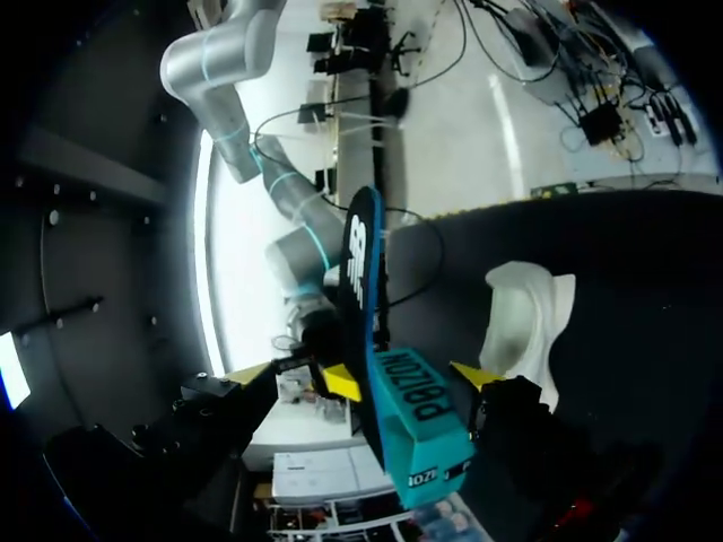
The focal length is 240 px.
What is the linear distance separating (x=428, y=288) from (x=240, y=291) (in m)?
2.987

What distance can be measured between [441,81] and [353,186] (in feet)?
6.272

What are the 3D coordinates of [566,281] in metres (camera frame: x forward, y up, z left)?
(0.213, -0.005, -0.251)

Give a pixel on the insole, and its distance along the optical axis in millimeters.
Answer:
(358, 265), 152 millimeters

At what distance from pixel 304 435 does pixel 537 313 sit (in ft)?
12.450

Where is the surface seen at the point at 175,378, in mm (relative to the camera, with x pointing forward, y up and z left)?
(2403, -1454, 2669)

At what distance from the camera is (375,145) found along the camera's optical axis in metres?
3.116

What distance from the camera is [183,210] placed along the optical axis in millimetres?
2407

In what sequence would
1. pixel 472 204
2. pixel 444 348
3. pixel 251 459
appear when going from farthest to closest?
pixel 251 459 > pixel 472 204 > pixel 444 348

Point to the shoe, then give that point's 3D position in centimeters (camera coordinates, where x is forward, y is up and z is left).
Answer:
(525, 323), at (25.1, -5.9, -21.0)

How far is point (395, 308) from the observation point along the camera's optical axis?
88.0cm

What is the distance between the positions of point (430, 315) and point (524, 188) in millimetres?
995

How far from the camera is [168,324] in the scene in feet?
7.950

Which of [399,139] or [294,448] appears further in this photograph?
[294,448]

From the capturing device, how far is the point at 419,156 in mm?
2138

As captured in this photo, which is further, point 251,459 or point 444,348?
point 251,459

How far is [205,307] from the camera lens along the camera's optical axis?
2513 mm

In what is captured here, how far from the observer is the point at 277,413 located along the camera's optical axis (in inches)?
129.46

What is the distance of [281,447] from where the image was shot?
270.7 cm

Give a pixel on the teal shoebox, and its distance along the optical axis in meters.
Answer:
(418, 424), 0.387 meters
